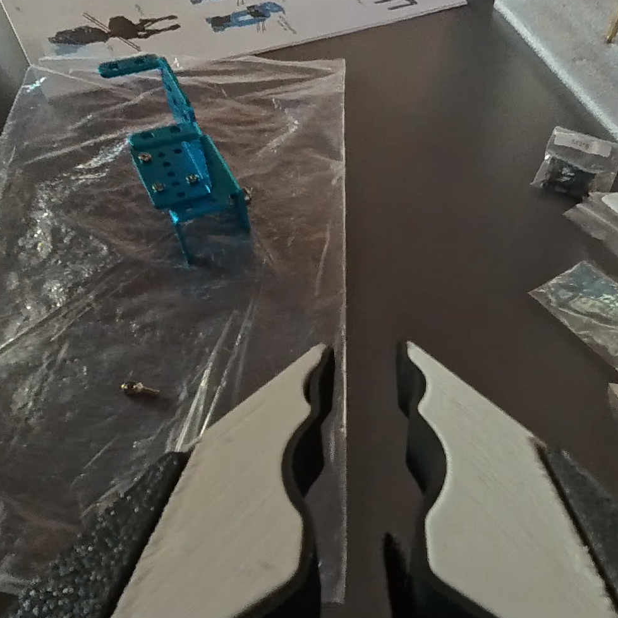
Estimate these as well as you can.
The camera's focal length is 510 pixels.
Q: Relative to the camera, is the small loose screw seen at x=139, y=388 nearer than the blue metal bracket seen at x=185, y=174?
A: Yes
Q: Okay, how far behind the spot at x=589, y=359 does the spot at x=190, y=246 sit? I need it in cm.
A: Close to 5.2cm.
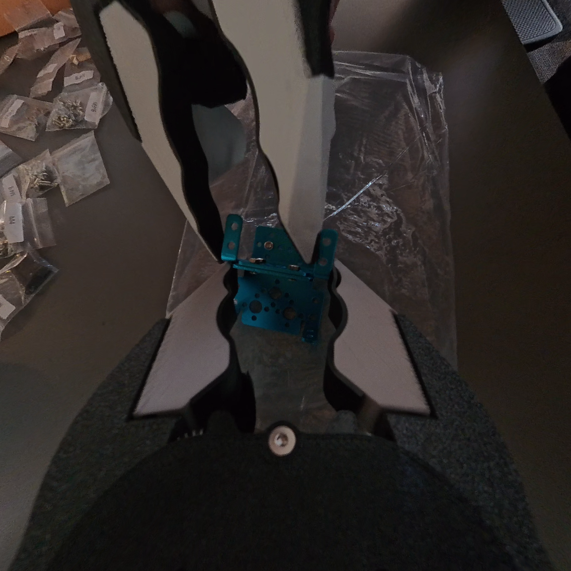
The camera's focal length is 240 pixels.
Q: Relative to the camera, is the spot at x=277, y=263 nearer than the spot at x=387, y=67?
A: Yes
